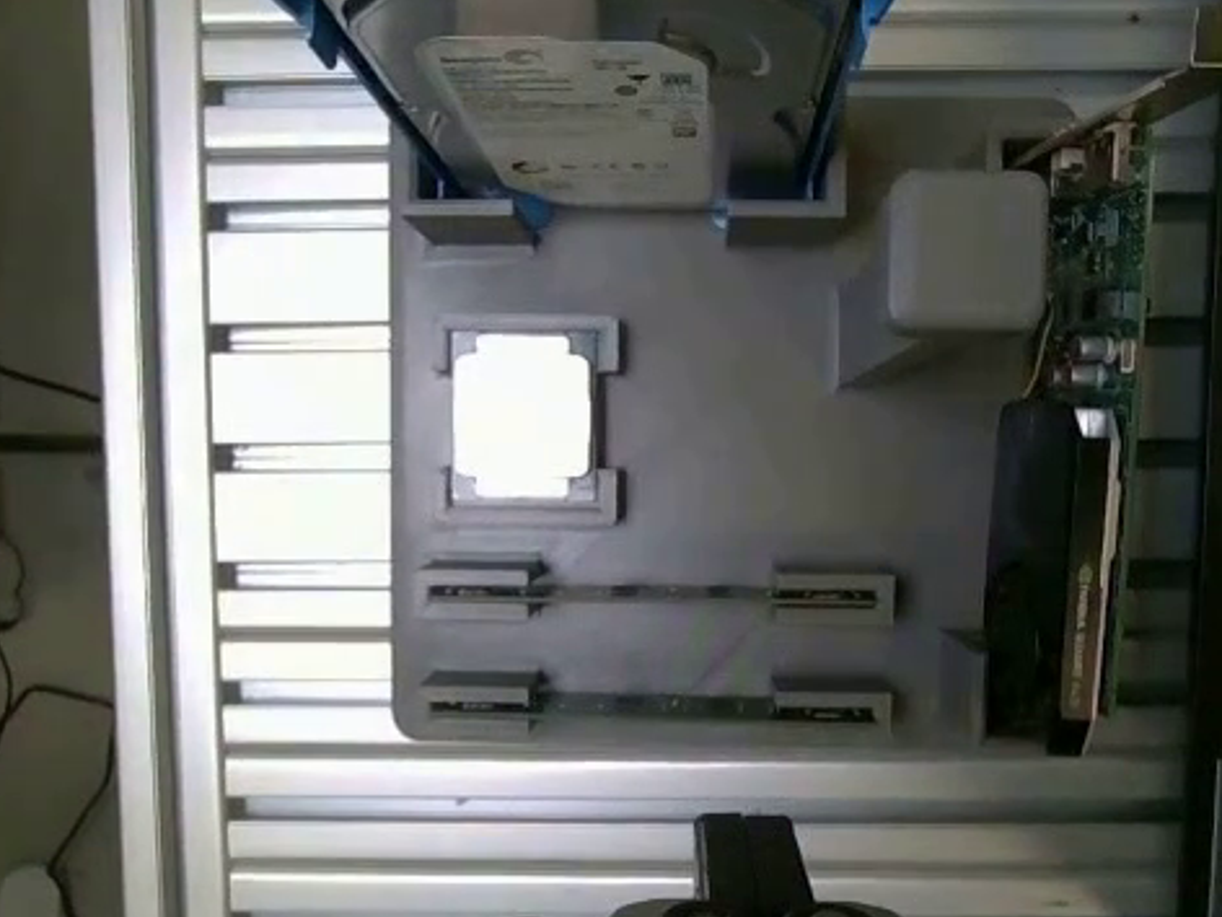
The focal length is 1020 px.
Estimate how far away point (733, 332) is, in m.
0.323
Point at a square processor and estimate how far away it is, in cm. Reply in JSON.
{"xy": [526, 410], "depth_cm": 31.4}
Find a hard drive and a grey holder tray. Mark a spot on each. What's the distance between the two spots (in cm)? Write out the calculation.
Hard drive: pixel (604, 73), depth ~ 21.7 cm
Grey holder tray: pixel (695, 462), depth ~ 32.6 cm
Gap across the image ~ 7.8 cm
Depth gap = 32.6 - 21.7 = 10.9 cm
Straight-line distance = sqrt(gap across the image**2 + depth gap**2) = sqrt(7.8**2 + 10.9**2) = 13.4 cm
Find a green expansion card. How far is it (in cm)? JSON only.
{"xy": [1083, 420], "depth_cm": 25.6}
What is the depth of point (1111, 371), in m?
0.254
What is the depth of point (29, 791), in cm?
125.0
